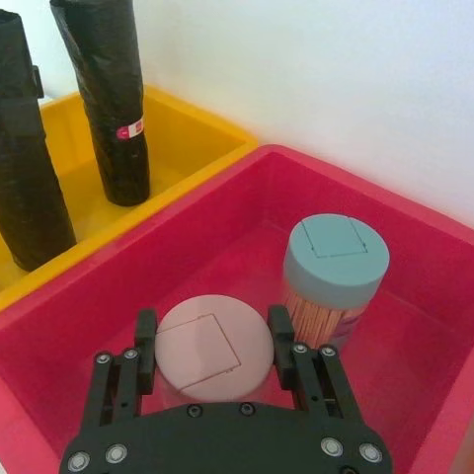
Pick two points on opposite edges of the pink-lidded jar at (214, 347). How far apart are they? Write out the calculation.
Real span ~ 4.5 cm
Edges: (155, 347), (273, 347)
Apparent span = 273 - 155 = 118 px
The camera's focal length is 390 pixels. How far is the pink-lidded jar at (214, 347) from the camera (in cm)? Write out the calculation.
Depth = focal length * real span / apparent span = 390 * 4.5 / 118 = 14.9 cm
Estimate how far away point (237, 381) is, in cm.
14.1
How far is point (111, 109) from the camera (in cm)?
27.2
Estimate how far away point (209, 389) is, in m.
0.139
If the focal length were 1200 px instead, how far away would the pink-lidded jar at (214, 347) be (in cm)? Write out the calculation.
Depth = focal length * real span / apparent span = 1200 * 4.5 / 118 = 45.8 cm
